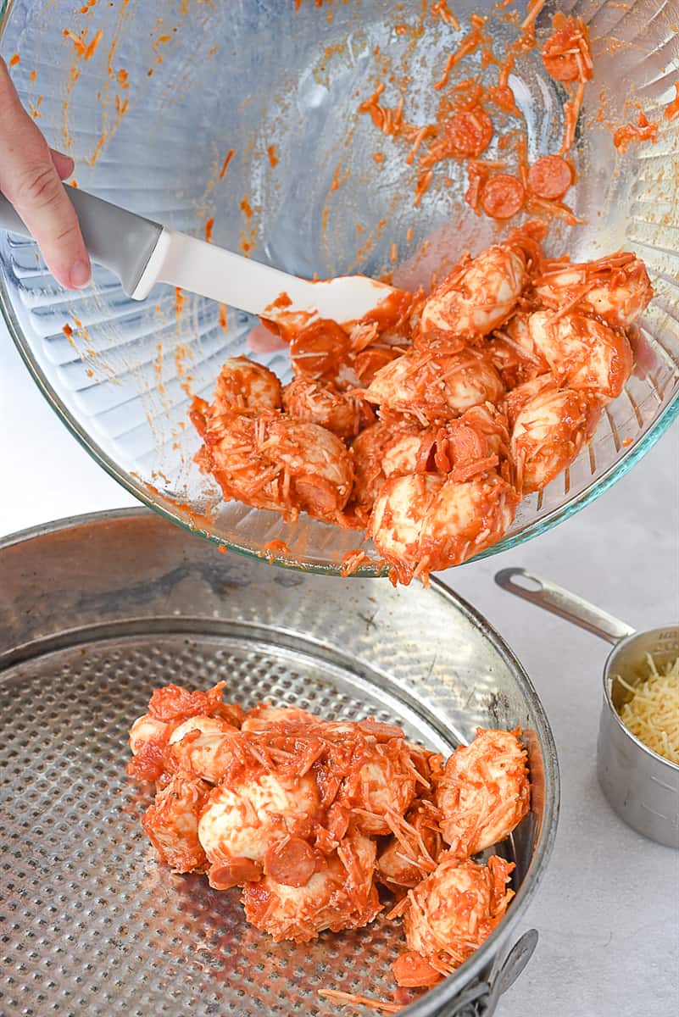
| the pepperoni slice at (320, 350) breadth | 3cm |
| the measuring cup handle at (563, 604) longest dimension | 7cm |
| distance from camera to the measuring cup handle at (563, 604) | 80cm |
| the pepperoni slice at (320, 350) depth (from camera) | 76cm |
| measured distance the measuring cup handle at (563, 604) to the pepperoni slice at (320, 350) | 17cm |
